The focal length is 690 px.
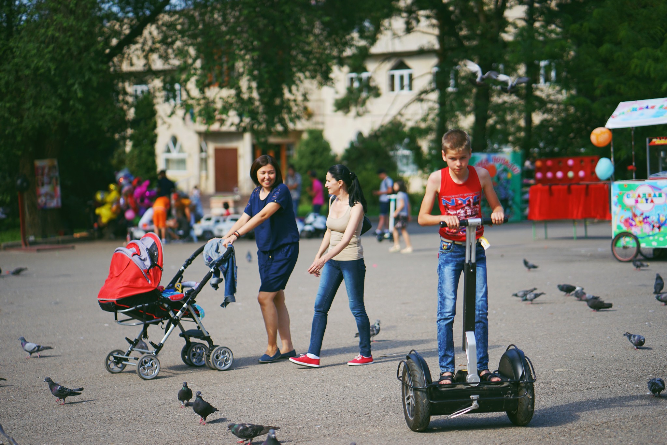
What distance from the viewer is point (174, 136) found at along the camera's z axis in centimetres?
4566

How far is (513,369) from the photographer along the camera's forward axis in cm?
448

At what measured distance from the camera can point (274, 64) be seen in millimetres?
20000

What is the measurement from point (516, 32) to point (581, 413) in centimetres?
2120

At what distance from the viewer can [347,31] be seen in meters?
22.1

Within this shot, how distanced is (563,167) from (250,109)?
11025 mm

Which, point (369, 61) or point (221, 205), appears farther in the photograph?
point (369, 61)

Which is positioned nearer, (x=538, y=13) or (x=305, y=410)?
(x=305, y=410)

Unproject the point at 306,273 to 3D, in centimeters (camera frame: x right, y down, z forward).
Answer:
(-54, 102, 1384)

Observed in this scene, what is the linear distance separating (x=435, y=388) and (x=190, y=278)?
9425 mm

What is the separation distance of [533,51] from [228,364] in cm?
1950

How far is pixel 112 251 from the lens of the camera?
19.0 metres

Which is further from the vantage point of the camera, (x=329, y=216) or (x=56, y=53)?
(x=56, y=53)

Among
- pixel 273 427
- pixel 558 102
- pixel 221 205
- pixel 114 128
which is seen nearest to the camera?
pixel 273 427

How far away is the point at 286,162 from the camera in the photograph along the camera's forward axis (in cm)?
4453

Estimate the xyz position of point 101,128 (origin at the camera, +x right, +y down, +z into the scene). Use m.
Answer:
(-7.22, -2.90, 21.34)

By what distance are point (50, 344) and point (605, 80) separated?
17.5 meters

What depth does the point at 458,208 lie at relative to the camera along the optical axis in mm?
4809

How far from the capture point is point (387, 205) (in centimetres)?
1925

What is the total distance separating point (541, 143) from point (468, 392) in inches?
984

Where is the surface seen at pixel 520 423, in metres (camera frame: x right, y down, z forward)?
(1.24, 1.34, 4.57)

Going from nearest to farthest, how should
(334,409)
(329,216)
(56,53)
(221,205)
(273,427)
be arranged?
1. (273,427)
2. (334,409)
3. (329,216)
4. (56,53)
5. (221,205)

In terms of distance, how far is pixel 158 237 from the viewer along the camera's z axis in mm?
6668
